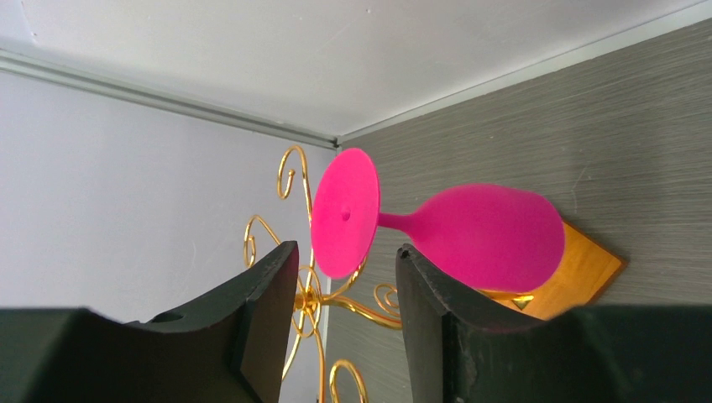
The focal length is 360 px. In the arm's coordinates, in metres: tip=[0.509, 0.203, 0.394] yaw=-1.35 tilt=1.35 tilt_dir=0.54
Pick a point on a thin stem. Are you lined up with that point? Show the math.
Thin stem: at (399, 222)
Spot straight below the gripper: (661, 290)
Gap right in the image ~ -0.044 m
Gap up in the image ~ 0.032 m
Image right, in the arm's axes = (cos(yaw), sin(yaw)) = (cos(-1.35), sin(-1.35)) = (0.219, -0.976)
Image up, in the arm's axes = (-sin(yaw), cos(yaw)) = (0.976, 0.219)
Move = gap right * image right + gap up * image up = -0.044 * (0.219, -0.976) + 0.032 * (0.976, 0.219) = (0.022, 0.050) m
New position = tip + move = (0.509, 0.203) + (0.022, 0.050) = (0.531, 0.253) m
Length of the move = sqrt(0.022**2 + 0.050**2) = 0.055 m
Lined up (within 0.02 m)? 0.055 >= 0.02, so no
